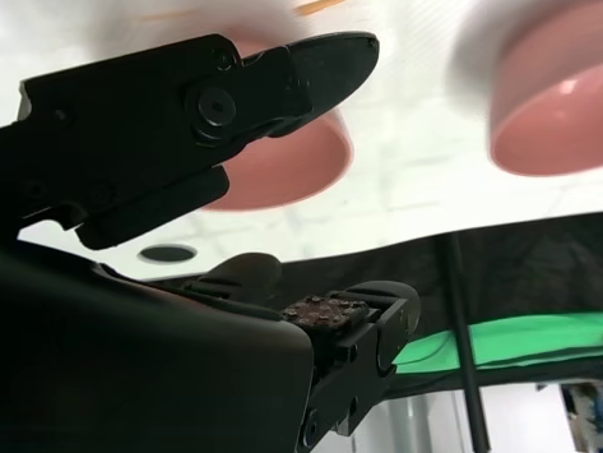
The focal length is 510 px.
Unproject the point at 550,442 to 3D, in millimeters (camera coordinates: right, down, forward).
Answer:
(883, 766, 1746)

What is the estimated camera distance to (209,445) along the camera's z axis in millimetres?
74

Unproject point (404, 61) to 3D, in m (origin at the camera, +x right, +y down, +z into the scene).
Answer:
(0.060, -0.096, 0.287)

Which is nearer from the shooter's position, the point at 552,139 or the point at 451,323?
the point at 552,139

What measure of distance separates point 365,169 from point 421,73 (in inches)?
4.69

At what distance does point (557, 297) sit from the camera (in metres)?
0.742

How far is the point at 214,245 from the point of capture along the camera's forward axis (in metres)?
0.527

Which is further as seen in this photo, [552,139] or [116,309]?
[552,139]

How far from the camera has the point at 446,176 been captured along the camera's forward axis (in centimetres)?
43.4

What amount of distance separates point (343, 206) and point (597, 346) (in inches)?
26.16

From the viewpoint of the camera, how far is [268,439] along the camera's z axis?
8.2 cm

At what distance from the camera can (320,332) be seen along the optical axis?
0.110 m

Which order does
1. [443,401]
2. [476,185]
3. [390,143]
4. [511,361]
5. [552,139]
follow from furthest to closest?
[443,401] > [511,361] > [476,185] > [390,143] > [552,139]

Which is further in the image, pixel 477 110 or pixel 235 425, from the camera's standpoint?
pixel 477 110

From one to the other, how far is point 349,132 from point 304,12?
0.390 feet

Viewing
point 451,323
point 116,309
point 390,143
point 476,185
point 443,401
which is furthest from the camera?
point 443,401

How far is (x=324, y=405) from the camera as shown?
104 millimetres

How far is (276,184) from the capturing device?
32.6cm

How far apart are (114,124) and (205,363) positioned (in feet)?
0.129

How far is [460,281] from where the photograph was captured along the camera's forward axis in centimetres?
77.7

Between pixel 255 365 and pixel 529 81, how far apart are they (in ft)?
0.721

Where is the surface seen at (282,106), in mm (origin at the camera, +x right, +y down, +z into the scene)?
(-4, -23, 96)
